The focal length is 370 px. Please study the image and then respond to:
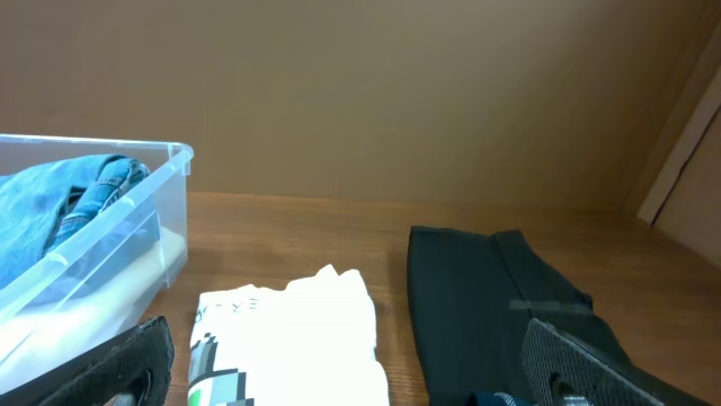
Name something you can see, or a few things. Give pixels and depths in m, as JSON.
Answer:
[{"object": "black garment", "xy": [484, 293], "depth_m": 0.354}, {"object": "T-shirt", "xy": [299, 333], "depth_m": 0.306}]

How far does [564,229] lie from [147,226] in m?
0.586

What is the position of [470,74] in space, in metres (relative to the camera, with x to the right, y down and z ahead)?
(0.173, -0.193, 0.557)

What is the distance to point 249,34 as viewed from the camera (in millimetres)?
521

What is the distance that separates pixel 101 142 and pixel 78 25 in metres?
0.231

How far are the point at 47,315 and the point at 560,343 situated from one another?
27.2cm

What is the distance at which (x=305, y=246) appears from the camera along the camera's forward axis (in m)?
0.484

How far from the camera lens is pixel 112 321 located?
0.291m

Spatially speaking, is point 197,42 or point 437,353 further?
point 197,42

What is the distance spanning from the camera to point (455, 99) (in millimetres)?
574

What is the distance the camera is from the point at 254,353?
280 millimetres

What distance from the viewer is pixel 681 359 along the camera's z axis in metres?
0.350

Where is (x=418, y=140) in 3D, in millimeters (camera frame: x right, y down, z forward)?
(101, -100, 600)

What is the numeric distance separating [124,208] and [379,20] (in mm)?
415

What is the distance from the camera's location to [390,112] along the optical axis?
1.897ft

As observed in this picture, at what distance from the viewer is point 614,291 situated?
442 mm

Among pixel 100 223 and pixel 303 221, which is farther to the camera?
pixel 303 221

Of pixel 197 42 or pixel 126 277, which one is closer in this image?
pixel 126 277
